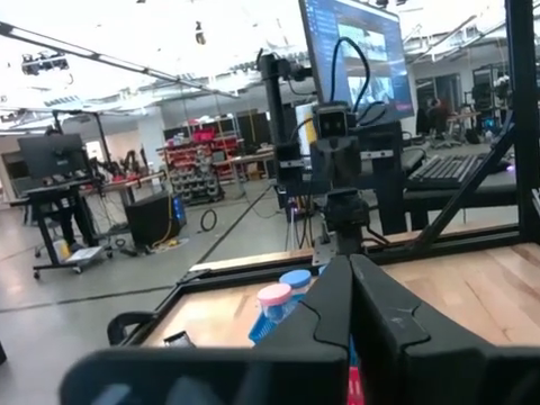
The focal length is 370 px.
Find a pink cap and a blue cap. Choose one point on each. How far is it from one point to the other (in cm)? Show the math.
Pink cap: pixel (273, 294), depth ≈ 45.8 cm
Blue cap: pixel (296, 277), depth ≈ 49.6 cm
Offset across the image ≈ 3.0 cm
Depth offset = 49.6 − 45.8 = 3.8 cm
Straight-line distance = √(offset across the image² + depth offset²) = √(3.0² + 3.8²) = 4.8 cm
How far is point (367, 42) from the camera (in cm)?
123.1
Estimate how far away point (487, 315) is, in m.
0.505
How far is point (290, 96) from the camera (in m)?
1.219
